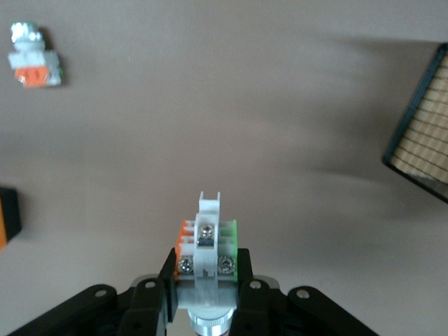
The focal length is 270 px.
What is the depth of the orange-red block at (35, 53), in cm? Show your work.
Actual size ~ 6.8 cm
Edge pixels: (35, 24), (35, 87)
Apparent size = 87 - 24 = 63 px
Distance = focal length * actual size / apparent size = 270 * 6.8 / 63 = 29.1 cm
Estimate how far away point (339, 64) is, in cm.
32.5
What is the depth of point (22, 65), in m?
0.292
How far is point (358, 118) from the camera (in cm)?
35.1
